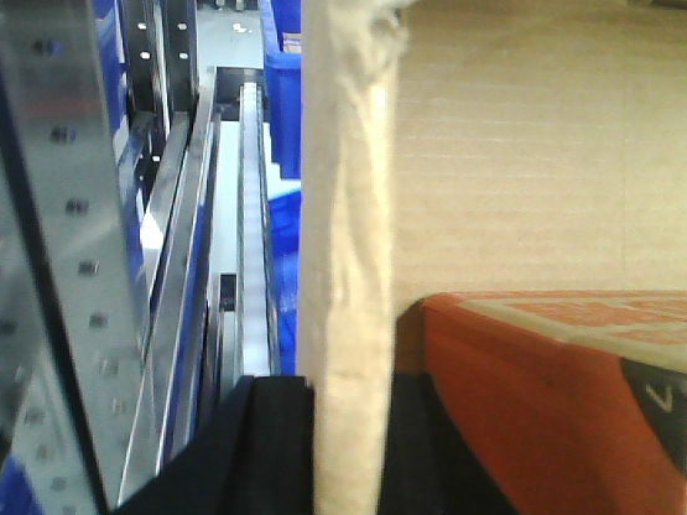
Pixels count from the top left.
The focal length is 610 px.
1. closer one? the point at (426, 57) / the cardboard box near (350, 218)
Between the point at (426, 57) and the cardboard box near (350, 218), the one more in the foreground is the cardboard box near (350, 218).
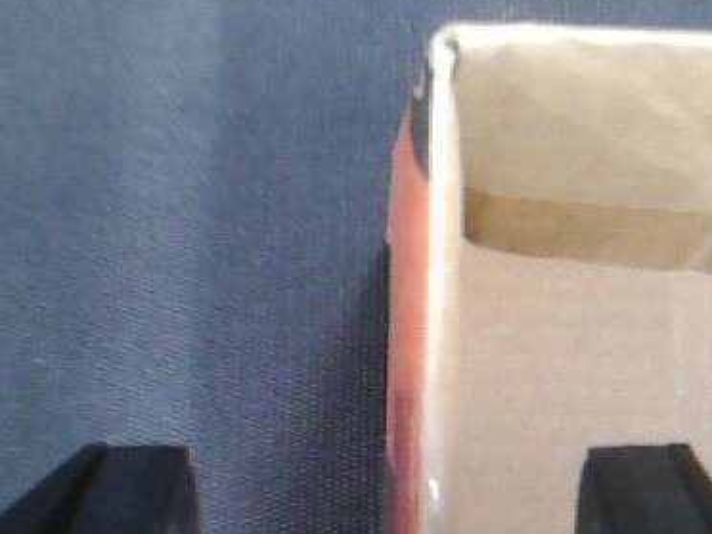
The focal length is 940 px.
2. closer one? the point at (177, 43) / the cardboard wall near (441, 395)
Between the point at (177, 43) and the cardboard wall near (441, 395), the one more in the foreground is the cardboard wall near (441, 395).
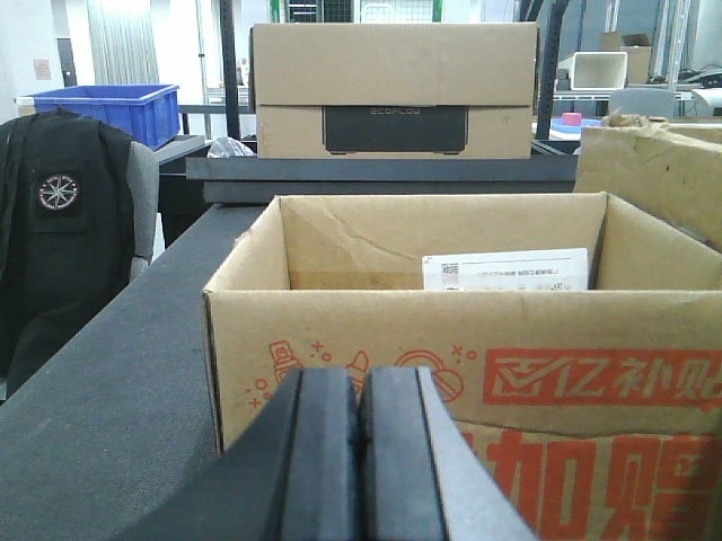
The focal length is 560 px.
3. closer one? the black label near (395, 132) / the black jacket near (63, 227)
Between the black label near (395, 132) and the black jacket near (63, 227), the one more in the foreground is the black label.
